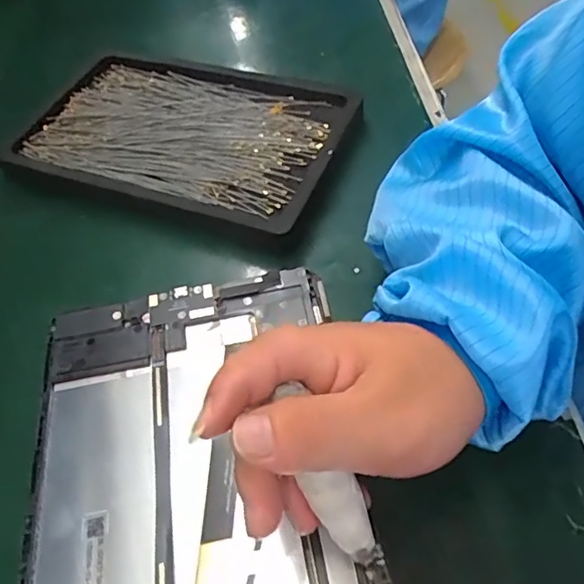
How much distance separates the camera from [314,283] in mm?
304

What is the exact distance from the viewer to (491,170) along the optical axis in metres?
0.247

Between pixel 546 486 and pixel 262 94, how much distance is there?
329mm

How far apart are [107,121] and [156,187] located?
87 mm

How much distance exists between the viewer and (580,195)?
0.250m

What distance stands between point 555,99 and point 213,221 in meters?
0.200

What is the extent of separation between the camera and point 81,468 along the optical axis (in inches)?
10.02

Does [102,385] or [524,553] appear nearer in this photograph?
[524,553]

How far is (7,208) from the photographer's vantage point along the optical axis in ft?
1.295

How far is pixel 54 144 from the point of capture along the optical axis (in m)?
0.413

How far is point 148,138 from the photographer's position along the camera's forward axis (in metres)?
0.396

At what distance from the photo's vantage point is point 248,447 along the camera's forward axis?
0.171 m

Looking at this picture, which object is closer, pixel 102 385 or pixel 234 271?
pixel 102 385

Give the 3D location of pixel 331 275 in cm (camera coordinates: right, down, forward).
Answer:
(2.5, -1.0, 33.6)

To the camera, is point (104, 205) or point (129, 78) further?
point (129, 78)

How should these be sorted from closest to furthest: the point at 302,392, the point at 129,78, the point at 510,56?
the point at 302,392 → the point at 510,56 → the point at 129,78

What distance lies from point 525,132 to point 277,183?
168mm

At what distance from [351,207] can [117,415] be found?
207 mm

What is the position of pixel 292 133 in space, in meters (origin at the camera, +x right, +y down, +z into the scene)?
(0.000, -0.116, 0.392)

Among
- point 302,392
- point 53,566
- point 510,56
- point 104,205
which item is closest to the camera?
point 302,392

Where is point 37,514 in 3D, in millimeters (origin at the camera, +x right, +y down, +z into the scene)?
(-115, 100, 244)

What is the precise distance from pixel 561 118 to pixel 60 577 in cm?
29.4

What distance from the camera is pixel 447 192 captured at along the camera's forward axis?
25.9cm
